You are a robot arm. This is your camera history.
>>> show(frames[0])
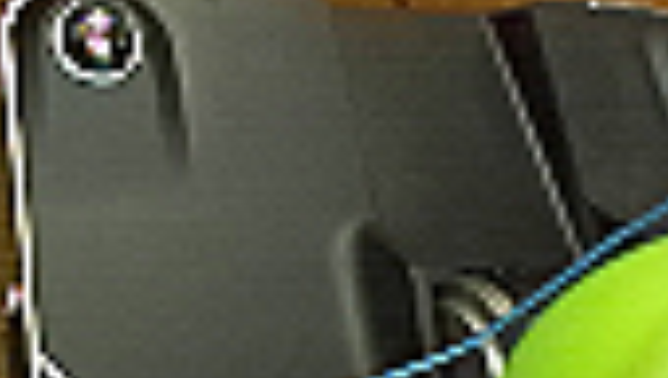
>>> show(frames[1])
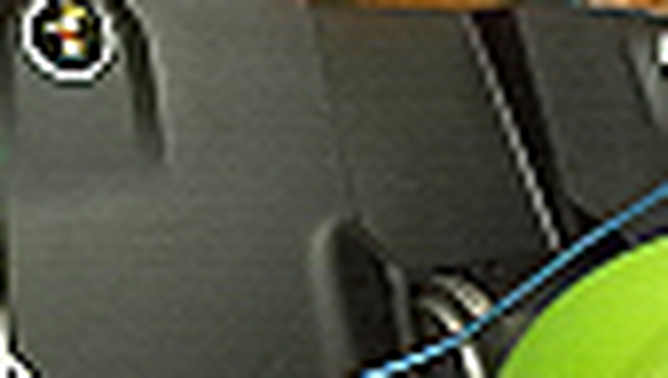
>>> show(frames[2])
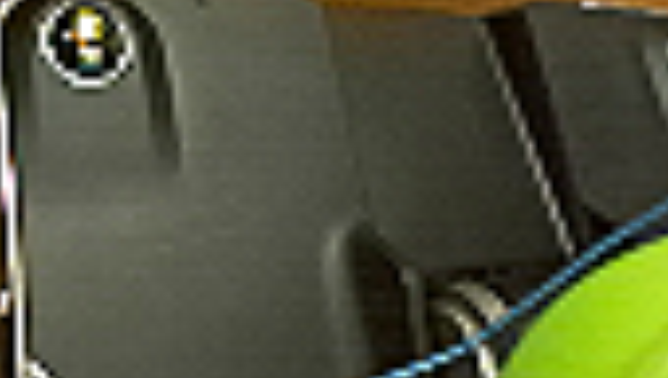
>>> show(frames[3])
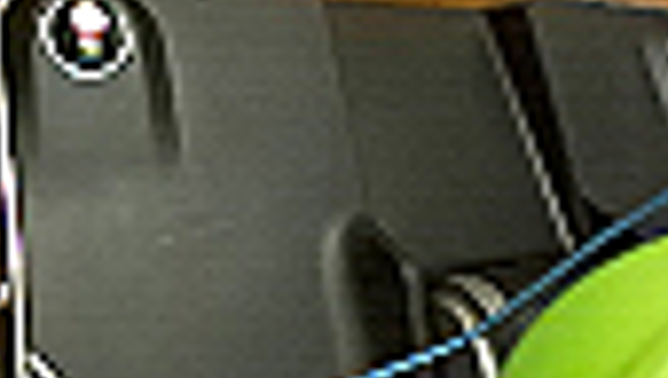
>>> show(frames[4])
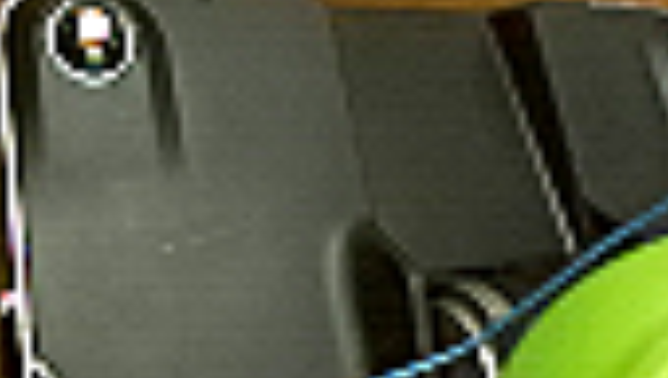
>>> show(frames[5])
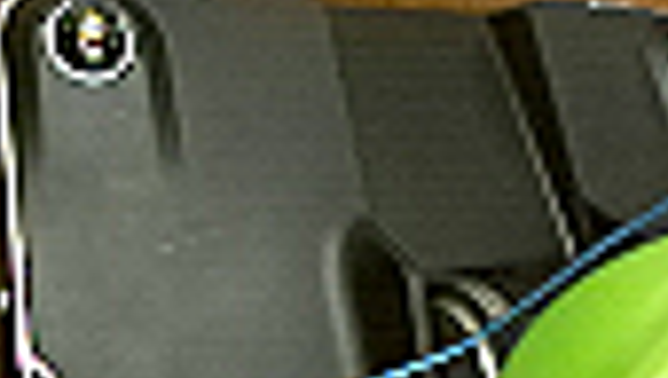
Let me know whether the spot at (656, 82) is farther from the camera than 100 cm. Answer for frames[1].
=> No.
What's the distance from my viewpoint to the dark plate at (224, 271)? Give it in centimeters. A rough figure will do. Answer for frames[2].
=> 44 cm.
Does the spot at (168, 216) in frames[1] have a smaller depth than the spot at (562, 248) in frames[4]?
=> Yes.
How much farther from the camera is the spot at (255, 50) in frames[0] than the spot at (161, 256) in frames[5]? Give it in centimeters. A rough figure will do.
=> 7 cm.
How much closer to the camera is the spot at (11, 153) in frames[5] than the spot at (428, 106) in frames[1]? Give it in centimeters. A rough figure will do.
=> 16 cm.
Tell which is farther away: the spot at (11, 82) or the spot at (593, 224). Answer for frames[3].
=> The spot at (593, 224).
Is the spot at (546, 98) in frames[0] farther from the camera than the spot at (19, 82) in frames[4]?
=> Yes.
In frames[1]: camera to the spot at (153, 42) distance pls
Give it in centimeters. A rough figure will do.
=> 48 cm.
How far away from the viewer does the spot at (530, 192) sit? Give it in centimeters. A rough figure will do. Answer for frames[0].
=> 59 cm.
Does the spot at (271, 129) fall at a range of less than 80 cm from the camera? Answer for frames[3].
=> Yes.
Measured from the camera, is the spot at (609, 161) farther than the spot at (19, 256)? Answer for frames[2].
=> Yes.
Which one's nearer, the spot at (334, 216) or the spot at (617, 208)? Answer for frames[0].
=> The spot at (334, 216).
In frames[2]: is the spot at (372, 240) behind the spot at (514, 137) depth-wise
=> No.
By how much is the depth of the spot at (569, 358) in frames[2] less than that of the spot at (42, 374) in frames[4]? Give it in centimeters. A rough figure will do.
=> 27 cm.
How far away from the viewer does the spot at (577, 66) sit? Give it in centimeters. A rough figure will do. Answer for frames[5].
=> 62 cm.
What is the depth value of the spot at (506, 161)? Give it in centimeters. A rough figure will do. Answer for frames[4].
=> 60 cm.
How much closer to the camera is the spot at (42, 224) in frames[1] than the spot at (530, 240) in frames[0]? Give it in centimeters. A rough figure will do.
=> 15 cm.
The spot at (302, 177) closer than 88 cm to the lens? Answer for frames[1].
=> Yes.
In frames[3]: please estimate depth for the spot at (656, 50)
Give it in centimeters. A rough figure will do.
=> 66 cm.
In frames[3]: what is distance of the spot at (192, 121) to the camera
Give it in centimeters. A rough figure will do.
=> 47 cm.
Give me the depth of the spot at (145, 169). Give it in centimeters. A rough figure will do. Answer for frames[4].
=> 45 cm.
